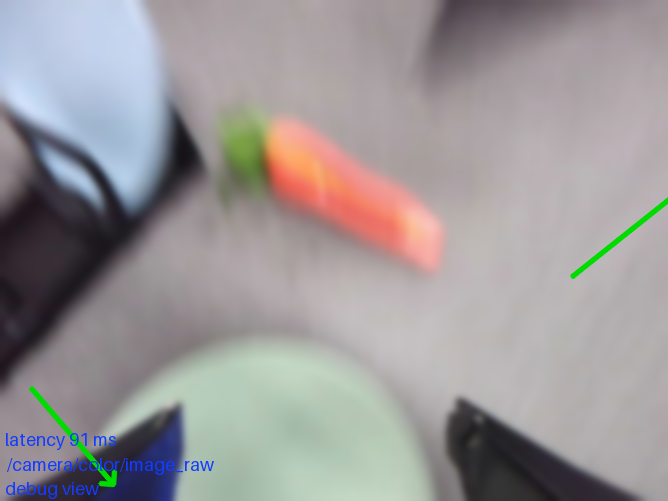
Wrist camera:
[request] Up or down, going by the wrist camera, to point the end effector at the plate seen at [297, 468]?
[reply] down
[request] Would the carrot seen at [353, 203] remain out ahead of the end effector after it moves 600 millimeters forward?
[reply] no
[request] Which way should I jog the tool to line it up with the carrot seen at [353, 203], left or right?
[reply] right
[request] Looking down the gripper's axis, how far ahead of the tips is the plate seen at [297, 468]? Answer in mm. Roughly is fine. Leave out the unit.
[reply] 158
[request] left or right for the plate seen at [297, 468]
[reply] left
